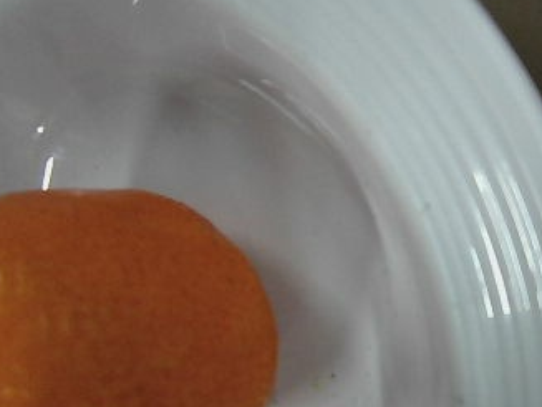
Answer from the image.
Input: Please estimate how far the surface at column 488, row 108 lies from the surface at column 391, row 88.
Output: It's about 1.8 centimeters.
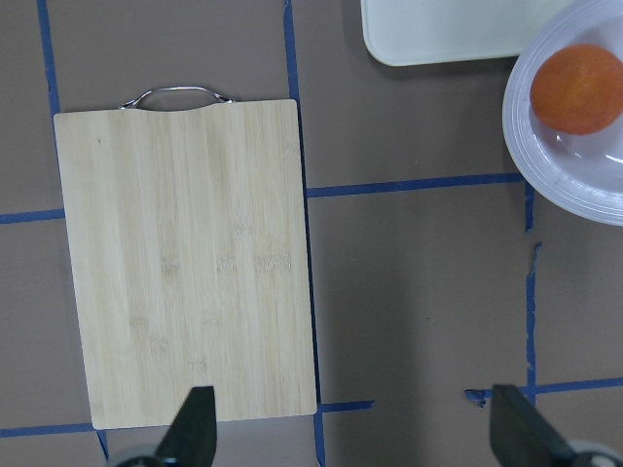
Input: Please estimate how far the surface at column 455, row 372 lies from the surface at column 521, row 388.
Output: It's about 7.7 centimeters.
